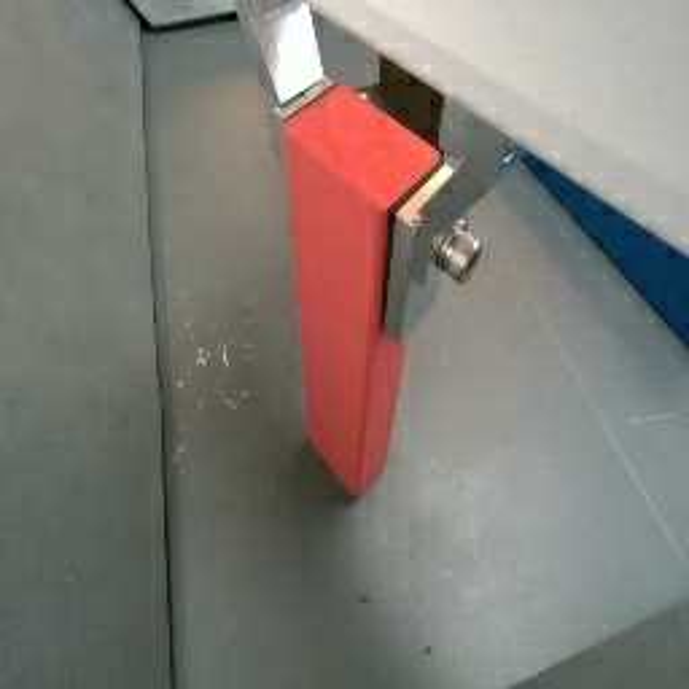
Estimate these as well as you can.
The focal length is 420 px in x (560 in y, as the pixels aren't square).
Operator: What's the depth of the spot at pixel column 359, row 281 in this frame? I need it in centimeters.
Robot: Roughly 12.9 cm from the viewpoint.
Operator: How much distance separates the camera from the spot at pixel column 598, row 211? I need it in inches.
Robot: Close to 12.0 in.
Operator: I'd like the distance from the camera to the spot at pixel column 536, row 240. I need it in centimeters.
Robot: 31.5 cm or so.
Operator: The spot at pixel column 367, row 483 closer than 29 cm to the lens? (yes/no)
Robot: Yes
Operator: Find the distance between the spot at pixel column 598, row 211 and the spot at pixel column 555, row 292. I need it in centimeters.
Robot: I'd say 6.0 cm.
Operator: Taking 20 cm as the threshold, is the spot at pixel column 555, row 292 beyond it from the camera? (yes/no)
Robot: Yes
